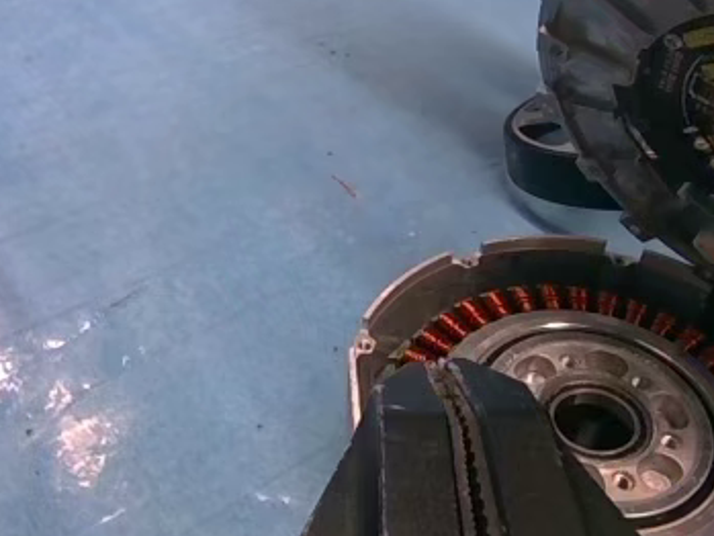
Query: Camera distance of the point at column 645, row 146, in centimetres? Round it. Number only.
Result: 16
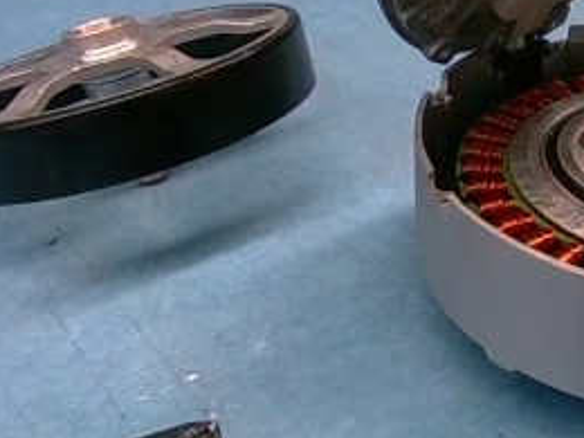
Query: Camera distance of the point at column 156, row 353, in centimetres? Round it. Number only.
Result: 16
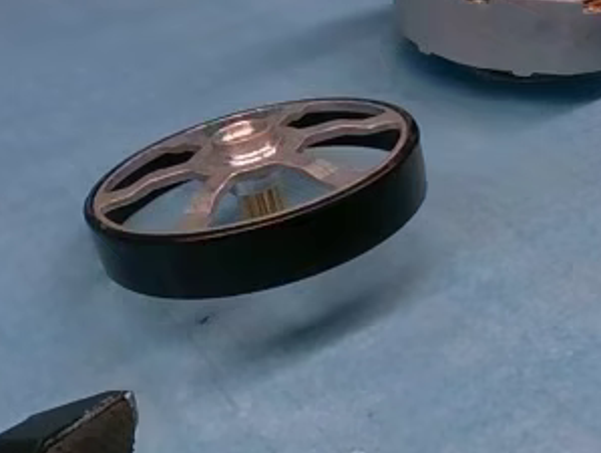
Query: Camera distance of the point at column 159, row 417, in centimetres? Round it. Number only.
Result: 17
